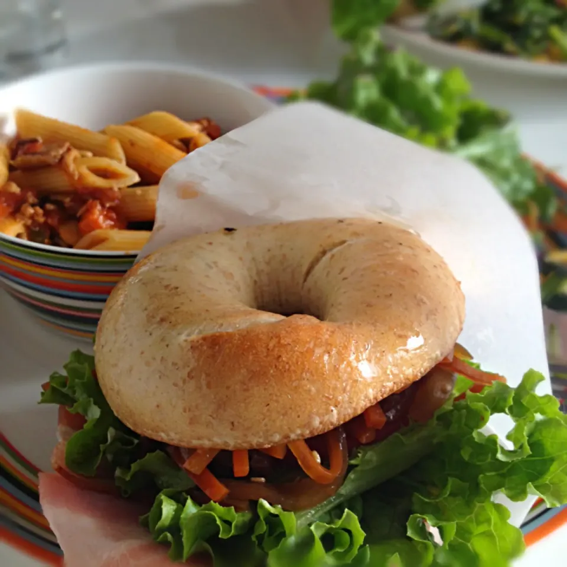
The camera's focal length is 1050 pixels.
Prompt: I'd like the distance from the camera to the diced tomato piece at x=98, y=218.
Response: I'd estimate 14.3 in.

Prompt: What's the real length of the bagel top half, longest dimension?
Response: It measures roughly 4.0 in.

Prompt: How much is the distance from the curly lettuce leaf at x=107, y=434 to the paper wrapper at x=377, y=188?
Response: roughly 4.6 in

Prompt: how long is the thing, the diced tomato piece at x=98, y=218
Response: My estimate is 0.6 in.

